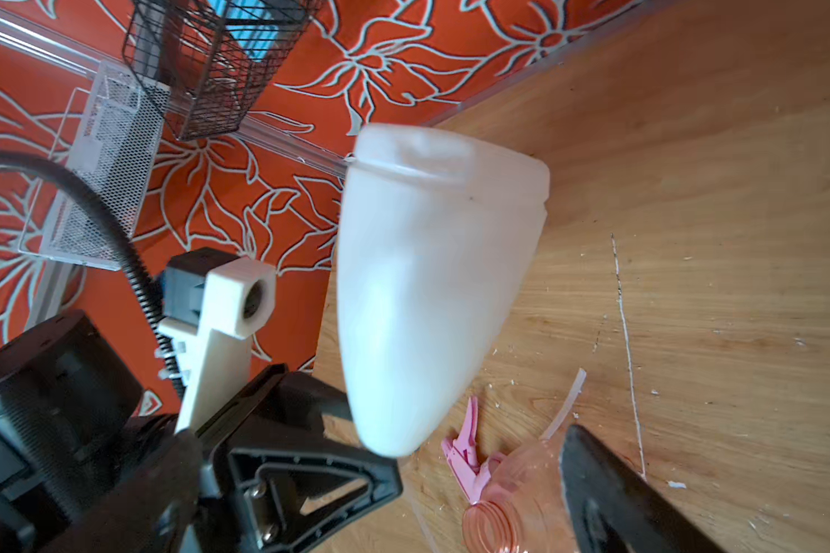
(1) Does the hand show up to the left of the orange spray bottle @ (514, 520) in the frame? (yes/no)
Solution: Yes
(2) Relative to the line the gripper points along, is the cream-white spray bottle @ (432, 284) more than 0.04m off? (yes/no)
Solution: No
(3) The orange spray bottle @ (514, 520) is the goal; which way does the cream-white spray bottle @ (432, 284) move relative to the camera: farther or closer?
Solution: farther
